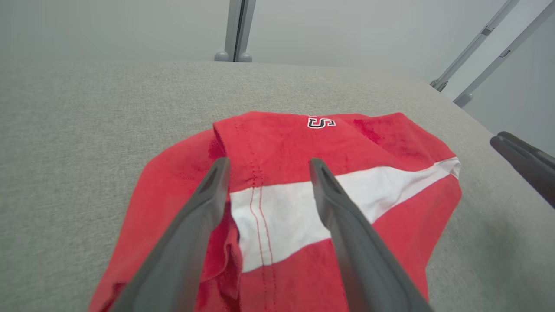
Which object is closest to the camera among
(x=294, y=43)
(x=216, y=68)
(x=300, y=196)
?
(x=300, y=196)

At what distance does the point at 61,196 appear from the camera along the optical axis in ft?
0.452

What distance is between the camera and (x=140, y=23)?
1.522 ft

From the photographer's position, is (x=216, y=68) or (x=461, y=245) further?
(x=216, y=68)

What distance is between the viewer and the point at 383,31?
72.5 cm

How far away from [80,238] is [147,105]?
133 mm

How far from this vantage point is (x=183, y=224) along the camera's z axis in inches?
2.66

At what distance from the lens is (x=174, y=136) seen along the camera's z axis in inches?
7.61

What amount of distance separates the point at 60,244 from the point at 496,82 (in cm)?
135.3

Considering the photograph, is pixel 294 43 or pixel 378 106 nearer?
pixel 378 106

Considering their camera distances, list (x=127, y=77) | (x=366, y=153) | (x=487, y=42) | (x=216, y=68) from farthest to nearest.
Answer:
(x=487, y=42) → (x=216, y=68) → (x=127, y=77) → (x=366, y=153)

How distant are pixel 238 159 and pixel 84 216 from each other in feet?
0.369

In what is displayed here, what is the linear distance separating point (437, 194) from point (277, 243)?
0.529 feet

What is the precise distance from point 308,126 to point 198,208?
100 mm

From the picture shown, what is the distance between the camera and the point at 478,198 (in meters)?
0.262

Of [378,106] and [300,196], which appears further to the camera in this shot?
[378,106]

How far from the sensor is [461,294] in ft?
0.573

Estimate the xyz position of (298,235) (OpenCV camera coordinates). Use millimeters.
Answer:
(12, 49, 121)

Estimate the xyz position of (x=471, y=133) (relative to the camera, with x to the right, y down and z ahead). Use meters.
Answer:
(0.352, -0.030, 0.378)

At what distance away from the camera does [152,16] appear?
1.522ft

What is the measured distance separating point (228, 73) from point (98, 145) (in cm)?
17.6

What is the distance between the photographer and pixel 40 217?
12.7 cm

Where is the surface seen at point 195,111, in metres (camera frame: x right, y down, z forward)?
(-0.086, -0.041, 0.222)
